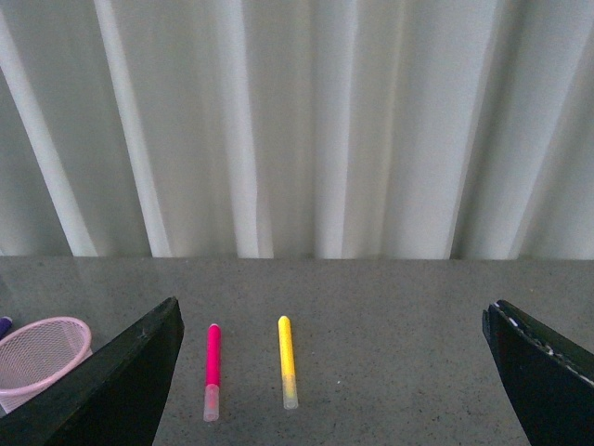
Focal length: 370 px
Q: Sideways direction to move the gripper away from the cup at (42, 358)?
Options: left | right
A: right
Q: Assuming the gripper stays put, which way should the pink pen at (213, 367) be moved to align with it? Answer left or right.
Options: left | right
A: right
Q: Would the gripper's fingertips stop short of the pink pen at (213, 367) on a forward move of 0.09 meters?
Options: Yes | No
A: Yes
